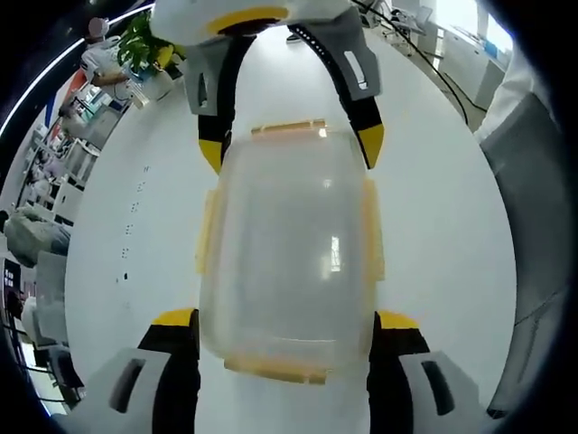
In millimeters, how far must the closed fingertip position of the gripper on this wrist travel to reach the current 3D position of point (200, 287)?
115

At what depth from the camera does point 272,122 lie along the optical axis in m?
0.26

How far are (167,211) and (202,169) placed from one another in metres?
0.08

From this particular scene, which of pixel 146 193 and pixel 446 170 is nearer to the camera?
pixel 446 170

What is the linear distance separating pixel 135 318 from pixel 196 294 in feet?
0.49

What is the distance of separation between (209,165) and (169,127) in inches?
9.17

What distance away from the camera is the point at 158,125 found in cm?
37.6

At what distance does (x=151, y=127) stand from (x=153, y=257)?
0.40 metres

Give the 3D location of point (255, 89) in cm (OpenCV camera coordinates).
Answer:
(-6.2, -26.2, 30.6)

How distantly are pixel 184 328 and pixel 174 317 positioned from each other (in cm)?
1.3

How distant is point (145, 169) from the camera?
311 mm

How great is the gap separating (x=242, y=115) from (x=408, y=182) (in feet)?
0.89

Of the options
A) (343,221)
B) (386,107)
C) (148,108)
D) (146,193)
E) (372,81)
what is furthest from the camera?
(148,108)

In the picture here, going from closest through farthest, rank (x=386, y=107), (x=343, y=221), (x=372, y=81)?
1. (x=372, y=81)
2. (x=343, y=221)
3. (x=386, y=107)

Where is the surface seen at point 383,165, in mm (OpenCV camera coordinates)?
(111, -67, 193)

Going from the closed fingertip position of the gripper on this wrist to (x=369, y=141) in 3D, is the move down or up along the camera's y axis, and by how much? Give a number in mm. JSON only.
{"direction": "up", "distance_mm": 107}

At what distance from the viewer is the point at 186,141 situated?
297 millimetres

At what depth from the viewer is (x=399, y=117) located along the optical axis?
21.1 cm

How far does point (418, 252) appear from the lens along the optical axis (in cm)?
15.4

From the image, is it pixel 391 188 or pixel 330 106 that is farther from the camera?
pixel 330 106

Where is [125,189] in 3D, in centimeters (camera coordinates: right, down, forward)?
(-37.0, -7.8, 31.6)

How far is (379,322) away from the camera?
0.270 ft

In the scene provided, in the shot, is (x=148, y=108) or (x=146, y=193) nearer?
(x=146, y=193)

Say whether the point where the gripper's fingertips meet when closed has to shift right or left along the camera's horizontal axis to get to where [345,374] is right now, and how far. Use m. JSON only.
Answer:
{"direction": "right", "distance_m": 0.057}

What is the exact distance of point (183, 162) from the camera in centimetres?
27.6

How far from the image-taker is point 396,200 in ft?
0.58

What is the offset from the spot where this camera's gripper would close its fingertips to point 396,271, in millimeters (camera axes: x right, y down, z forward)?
(106, -5, 30)
